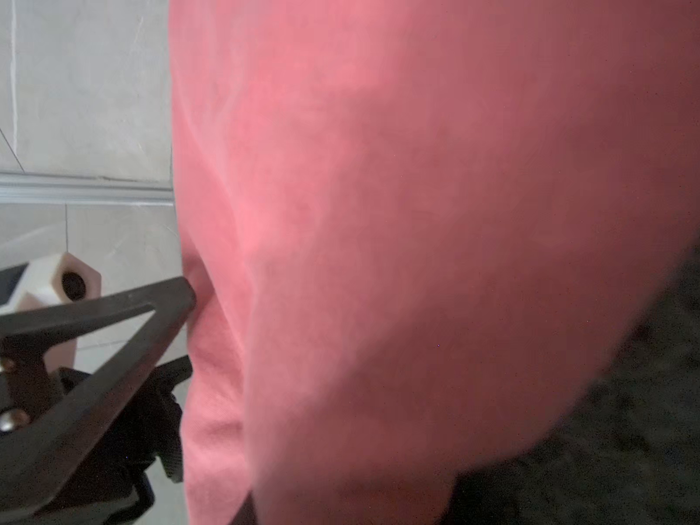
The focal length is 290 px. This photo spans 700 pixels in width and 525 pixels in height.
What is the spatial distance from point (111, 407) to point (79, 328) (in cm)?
3.8

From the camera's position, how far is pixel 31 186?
1.650ft

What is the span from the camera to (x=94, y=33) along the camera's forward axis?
0.35m

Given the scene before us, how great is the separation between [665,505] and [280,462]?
62 mm

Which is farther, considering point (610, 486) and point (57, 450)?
point (57, 450)

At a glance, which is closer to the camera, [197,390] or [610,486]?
[610,486]

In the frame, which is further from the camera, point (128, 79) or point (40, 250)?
point (40, 250)

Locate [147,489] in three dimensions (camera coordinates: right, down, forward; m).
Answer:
(-0.100, 0.105, 0.141)

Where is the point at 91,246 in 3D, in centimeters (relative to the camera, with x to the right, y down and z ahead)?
(-48.8, -2.8, 53.7)

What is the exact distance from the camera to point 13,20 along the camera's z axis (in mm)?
317

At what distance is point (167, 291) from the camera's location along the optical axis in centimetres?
12.4

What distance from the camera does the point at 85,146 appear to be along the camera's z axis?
48.7 cm

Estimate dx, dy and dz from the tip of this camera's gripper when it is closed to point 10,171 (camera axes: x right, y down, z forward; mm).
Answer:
(-585, -198, 392)

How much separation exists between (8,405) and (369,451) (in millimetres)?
125

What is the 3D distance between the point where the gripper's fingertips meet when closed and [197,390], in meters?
0.06

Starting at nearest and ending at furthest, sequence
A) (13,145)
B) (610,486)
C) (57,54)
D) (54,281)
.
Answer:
1. (610,486)
2. (54,281)
3. (57,54)
4. (13,145)

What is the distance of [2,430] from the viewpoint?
0.09 metres

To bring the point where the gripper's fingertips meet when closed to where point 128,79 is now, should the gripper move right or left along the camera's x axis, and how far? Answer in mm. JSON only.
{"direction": "left", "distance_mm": 313}

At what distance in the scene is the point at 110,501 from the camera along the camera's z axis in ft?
0.39

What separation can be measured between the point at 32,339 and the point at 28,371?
11 millimetres

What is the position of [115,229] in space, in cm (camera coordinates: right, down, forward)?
(-46.7, -6.2, 56.8)

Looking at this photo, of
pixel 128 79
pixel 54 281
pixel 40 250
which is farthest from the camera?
pixel 40 250

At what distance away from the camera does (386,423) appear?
2.25 inches

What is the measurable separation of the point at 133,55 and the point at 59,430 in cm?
47.2

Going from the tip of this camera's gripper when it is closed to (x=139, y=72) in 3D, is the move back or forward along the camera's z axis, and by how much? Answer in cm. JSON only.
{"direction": "forward", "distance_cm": 31.2}

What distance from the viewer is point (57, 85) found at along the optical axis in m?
0.39

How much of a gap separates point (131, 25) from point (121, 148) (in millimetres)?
228
